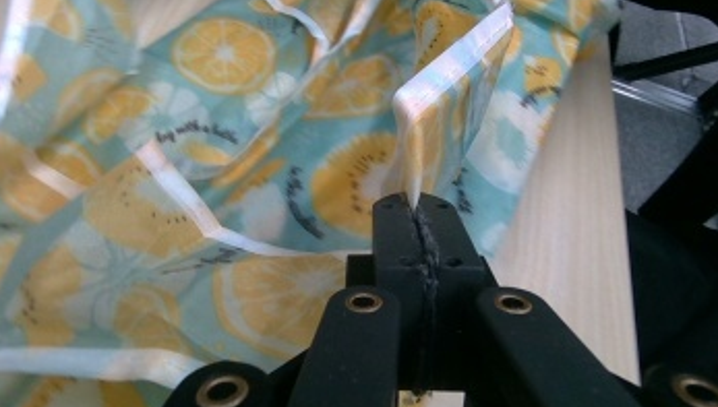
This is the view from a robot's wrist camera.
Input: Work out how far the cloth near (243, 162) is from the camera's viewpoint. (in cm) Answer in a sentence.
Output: The depth is 20.8 cm.
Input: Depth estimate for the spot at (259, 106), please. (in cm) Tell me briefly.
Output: 23.1 cm.
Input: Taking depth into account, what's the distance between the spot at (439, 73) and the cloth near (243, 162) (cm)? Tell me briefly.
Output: Just about 11.6 cm.
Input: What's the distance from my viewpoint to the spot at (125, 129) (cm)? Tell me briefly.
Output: 20.8 cm, roughly.
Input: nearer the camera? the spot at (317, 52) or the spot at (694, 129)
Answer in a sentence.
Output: That's the spot at (317, 52).
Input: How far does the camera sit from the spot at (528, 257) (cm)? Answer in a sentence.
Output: The camera is 23.0 cm from the spot at (528, 257).
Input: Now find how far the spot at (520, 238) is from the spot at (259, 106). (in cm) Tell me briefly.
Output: Somewhere around 15.2 cm.
